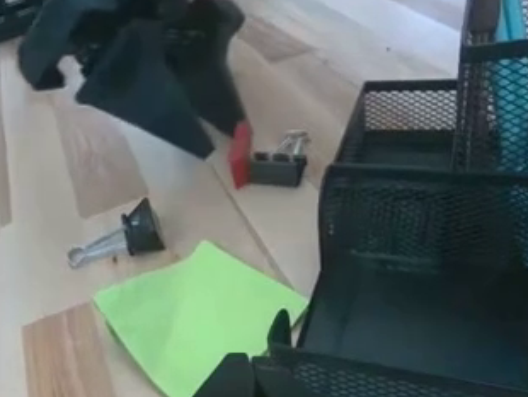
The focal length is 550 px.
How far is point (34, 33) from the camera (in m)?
0.274
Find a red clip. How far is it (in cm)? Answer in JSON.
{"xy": [242, 132], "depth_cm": 35.3}
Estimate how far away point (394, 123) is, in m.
0.329
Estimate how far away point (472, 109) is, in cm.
21.7
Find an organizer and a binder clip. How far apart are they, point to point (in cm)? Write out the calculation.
Organizer: at (465, 346), depth: about 22.1 cm
Binder clip: at (276, 167), depth: about 32.6 cm
Offset in the image plane: about 11.2 cm
Depth offset = 32.6 - 22.1 = 10.5 cm
Total distance = sqrt(offset in the image plane^2 + depth offset^2) = sqrt(11.2^2 + 10.5^2) = 15.4 cm
